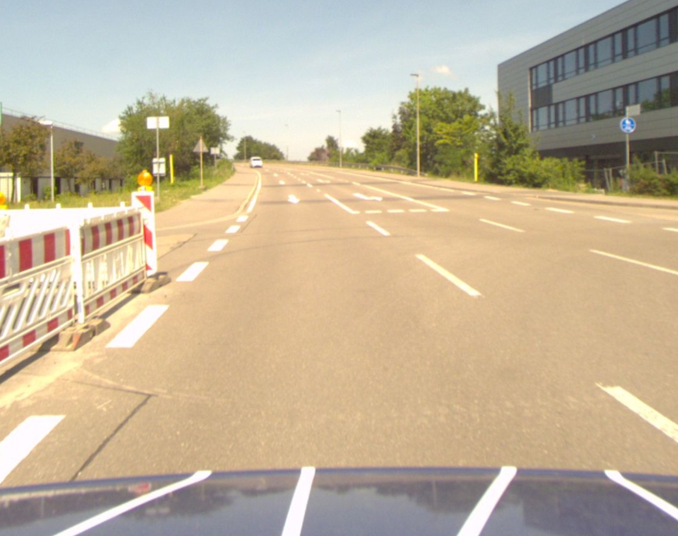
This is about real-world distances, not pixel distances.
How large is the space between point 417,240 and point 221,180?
30838 millimetres

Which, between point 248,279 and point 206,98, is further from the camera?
point 206,98

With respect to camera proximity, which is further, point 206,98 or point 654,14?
point 206,98

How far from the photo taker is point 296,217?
61.0ft

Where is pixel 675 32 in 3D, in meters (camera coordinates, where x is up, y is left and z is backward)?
(15.88, -22.56, -39.17)

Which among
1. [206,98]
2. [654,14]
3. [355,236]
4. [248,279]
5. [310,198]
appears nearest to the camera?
[248,279]

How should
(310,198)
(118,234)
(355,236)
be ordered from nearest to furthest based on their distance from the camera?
(118,234)
(355,236)
(310,198)

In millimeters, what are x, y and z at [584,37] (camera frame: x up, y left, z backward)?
(19854, -21032, -49659)

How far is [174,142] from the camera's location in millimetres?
41378

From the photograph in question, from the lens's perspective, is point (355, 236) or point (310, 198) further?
point (310, 198)

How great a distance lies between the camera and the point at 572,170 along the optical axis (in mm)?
30177

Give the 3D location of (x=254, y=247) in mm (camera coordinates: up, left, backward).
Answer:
(450, 1762, -12211)

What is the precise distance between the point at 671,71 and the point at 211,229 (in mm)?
37221

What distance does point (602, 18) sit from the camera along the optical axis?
4693cm

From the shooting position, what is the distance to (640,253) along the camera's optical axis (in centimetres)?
1110

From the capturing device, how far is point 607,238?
1338 cm

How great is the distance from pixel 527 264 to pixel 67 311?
702 centimetres

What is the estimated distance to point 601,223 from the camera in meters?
16.5

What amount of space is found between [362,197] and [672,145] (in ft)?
82.6

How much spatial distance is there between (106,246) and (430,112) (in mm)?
43735

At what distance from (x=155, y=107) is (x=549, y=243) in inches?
1601

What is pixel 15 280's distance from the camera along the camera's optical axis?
4.64m

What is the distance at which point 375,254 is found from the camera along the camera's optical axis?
11.1 metres
